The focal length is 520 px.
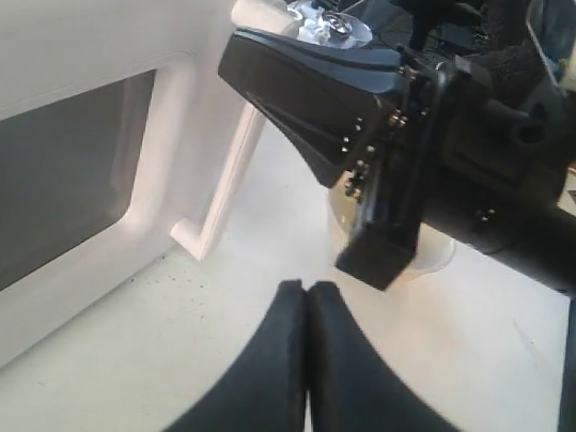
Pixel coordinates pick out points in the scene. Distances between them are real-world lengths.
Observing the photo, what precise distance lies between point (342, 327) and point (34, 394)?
0.31m

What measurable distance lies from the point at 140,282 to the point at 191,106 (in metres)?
0.16

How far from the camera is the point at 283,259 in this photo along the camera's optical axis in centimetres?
47.3

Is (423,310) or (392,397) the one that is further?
(423,310)

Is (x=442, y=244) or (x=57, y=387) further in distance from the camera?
(x=442, y=244)

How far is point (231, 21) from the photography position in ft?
0.94

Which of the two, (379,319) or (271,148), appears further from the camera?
(271,148)

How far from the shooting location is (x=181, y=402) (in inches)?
14.13

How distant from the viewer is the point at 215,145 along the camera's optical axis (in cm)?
35.3

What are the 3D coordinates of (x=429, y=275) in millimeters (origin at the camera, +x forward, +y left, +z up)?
(513, -137, -57)

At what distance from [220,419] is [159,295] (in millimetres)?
356

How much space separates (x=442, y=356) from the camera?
1.471ft

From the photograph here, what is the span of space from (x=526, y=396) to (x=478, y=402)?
50 millimetres

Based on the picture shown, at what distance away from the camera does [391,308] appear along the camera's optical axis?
469 millimetres

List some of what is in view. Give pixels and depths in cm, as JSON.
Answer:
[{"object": "bowl", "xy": [437, 249], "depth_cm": 48.1}]

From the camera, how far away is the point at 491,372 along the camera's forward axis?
451mm

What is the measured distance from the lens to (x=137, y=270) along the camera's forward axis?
1.375 ft

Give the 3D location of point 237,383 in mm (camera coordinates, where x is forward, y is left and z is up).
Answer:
(79, 7, -24)
